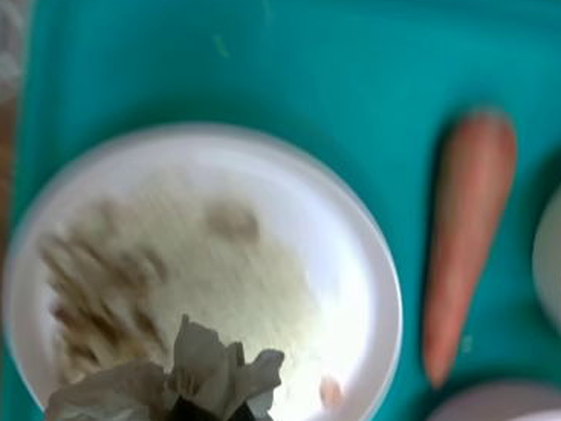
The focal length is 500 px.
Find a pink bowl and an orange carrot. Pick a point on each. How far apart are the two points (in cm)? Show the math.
Pink bowl: pixel (508, 415), depth ≈ 22.0 cm
Orange carrot: pixel (477, 164), depth ≈ 20.0 cm
Difference across the image ≈ 11.2 cm
Depth difference = 22.0 - 20.0 = 2.0 cm
Straight-line distance = sqrt(difference across the image^2 + depth difference^2) = sqrt(11.2^2 + 2.0^2) = 11.4 cm
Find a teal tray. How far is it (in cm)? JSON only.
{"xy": [335, 55], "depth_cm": 21.6}
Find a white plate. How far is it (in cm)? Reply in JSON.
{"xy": [314, 216], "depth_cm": 23.1}
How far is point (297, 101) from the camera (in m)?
0.223
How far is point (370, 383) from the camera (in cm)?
24.3
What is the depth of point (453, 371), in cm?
25.5
